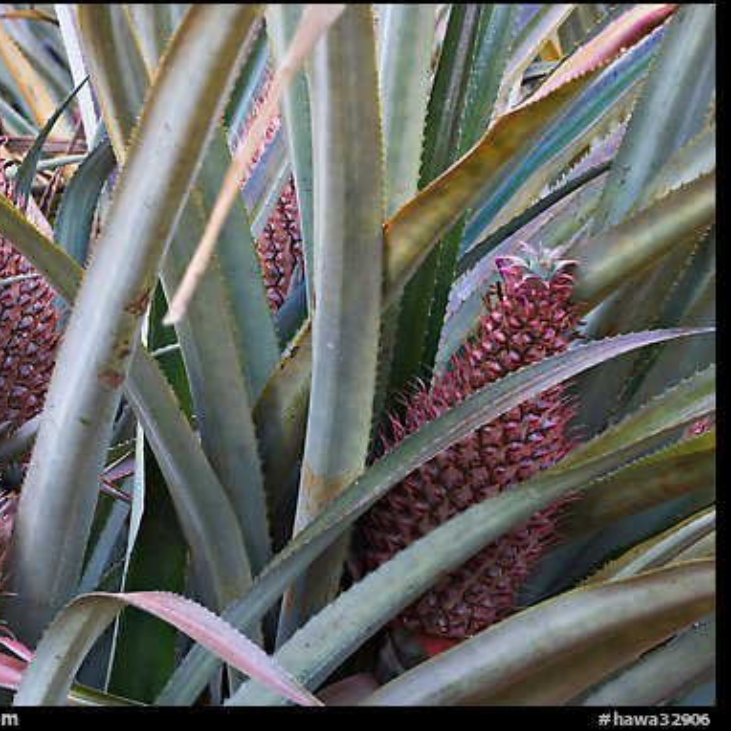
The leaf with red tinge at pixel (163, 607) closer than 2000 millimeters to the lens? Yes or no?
yes
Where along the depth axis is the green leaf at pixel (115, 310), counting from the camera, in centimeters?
~79.7 centimeters
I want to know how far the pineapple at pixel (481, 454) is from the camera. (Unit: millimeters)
~899 millimeters
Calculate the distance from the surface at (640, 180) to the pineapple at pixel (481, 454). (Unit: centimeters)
~22.1 centimeters
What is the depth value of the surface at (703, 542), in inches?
~34.8 inches
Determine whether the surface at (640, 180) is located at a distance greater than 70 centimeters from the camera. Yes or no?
yes
